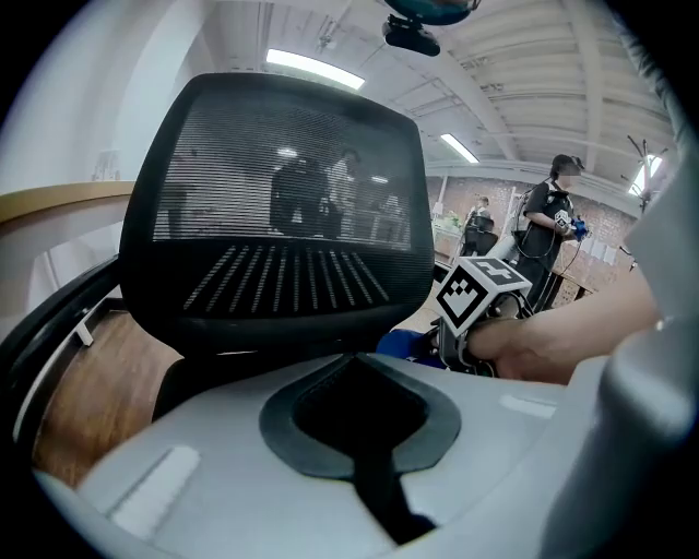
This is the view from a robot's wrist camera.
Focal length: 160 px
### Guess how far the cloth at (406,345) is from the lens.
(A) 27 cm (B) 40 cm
A

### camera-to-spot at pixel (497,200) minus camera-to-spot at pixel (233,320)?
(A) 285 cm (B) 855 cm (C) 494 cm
A

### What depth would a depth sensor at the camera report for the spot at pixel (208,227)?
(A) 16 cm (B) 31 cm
A

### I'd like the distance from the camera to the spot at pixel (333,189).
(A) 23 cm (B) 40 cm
A

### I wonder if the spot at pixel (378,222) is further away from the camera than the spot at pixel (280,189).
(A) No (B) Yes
B

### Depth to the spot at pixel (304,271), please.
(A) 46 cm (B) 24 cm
B

